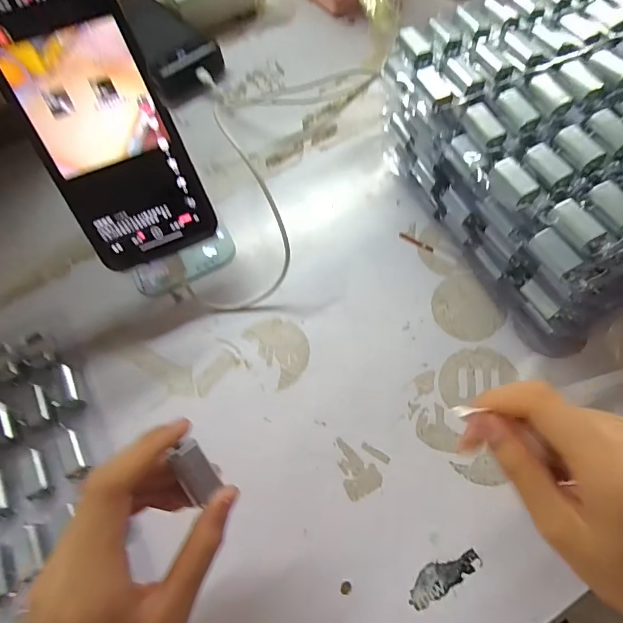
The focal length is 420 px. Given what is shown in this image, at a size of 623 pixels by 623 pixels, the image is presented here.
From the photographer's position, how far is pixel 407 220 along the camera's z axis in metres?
0.347

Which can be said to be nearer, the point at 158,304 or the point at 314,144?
the point at 158,304

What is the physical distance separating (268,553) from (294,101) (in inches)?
15.11

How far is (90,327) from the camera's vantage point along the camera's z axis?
0.330 m

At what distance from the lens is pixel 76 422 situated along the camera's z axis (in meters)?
0.296

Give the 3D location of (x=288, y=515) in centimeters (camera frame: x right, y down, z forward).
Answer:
(-1.3, 12.5, 26.0)

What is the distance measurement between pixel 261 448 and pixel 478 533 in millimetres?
143

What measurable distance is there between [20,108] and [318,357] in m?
0.238

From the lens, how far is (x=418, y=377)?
28.9 centimetres

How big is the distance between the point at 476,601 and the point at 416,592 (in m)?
0.034

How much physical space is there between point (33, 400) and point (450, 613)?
11.67 inches

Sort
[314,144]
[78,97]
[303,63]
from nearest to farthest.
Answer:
[78,97] < [314,144] < [303,63]

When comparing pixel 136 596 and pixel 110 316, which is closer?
pixel 136 596

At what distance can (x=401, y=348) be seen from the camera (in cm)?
30.1

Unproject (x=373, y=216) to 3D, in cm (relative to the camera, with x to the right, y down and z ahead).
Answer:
(5.3, -8.0, 35.3)

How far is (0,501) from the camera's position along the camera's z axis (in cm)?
27.4

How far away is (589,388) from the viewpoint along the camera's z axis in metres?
0.267

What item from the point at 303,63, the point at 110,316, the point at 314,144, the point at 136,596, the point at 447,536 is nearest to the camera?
the point at 136,596

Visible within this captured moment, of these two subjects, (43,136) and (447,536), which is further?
(43,136)

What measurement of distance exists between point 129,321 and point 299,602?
22.7cm

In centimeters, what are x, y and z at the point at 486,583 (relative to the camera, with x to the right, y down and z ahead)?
(10.1, 15.6, 23.3)

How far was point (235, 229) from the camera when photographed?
14.25 inches

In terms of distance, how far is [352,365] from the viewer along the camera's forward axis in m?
0.301
